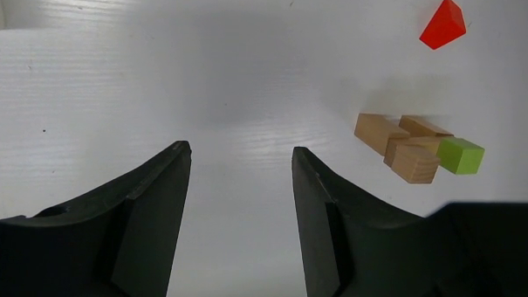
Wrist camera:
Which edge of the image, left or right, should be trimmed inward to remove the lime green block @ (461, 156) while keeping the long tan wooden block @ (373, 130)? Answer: Right
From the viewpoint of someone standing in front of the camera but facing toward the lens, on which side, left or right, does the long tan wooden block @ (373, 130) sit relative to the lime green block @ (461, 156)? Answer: Right
